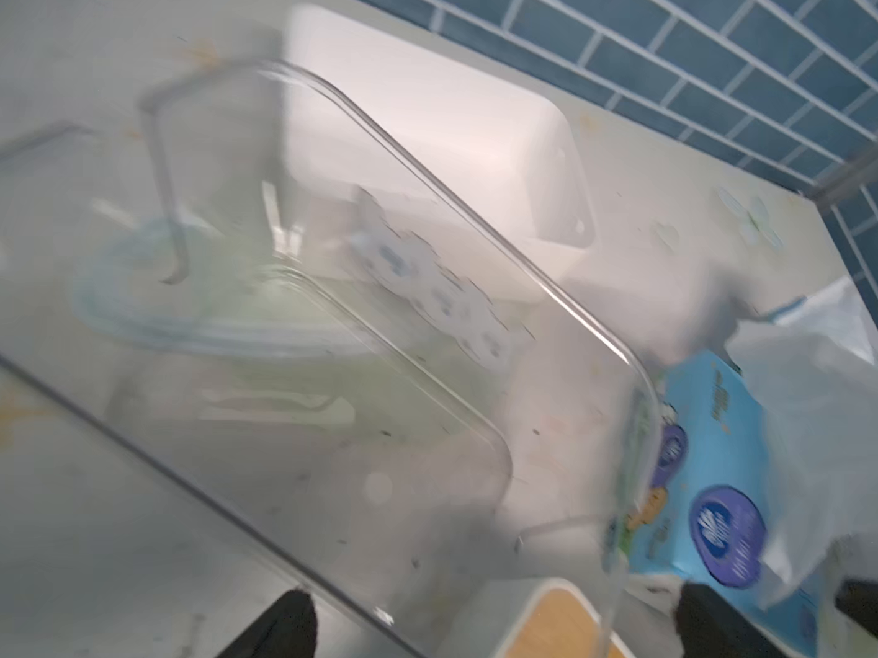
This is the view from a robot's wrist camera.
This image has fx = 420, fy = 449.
Input: Distance the end effector must still advance to come level with the tissue box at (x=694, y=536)? Tell me briefly.
Output: The tissue box is 8 cm ahead.
Input: Does the extended centerline of the gripper come within 5 cm of the tissue box? Yes or no?
Output: no
